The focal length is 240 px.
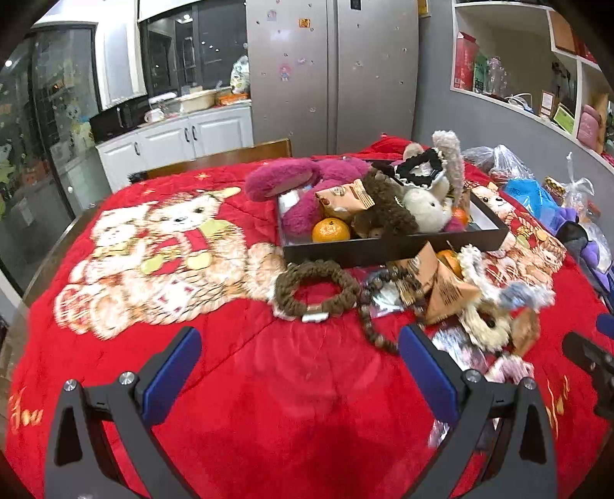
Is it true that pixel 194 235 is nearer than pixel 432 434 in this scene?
No

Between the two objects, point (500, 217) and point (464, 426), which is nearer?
point (464, 426)

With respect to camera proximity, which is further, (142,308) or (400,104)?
(400,104)

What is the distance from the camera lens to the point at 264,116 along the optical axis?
3.498ft

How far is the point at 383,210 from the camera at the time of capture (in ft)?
0.708

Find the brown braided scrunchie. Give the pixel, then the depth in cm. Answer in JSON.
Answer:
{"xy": [313, 290], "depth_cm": 22.1}

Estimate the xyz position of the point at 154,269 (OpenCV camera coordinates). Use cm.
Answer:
(-18.1, 2.3, 23.9)

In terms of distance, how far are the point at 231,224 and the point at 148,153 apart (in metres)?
1.682

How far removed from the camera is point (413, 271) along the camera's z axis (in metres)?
0.205

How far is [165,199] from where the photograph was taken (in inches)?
14.50

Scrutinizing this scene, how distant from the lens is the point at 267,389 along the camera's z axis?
0.150m

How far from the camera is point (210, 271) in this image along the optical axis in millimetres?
238

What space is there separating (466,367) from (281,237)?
0.204 m

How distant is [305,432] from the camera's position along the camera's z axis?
0.126 meters

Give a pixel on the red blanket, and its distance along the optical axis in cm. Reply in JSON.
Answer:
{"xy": [238, 385], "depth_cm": 15.1}

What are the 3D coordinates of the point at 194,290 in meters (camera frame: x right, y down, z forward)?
(-0.114, 0.040, 0.219)

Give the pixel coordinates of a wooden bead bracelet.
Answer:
[371, 315]

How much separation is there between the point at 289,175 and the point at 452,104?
3.701ft

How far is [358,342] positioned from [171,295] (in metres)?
0.188

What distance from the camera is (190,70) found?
55.25 inches
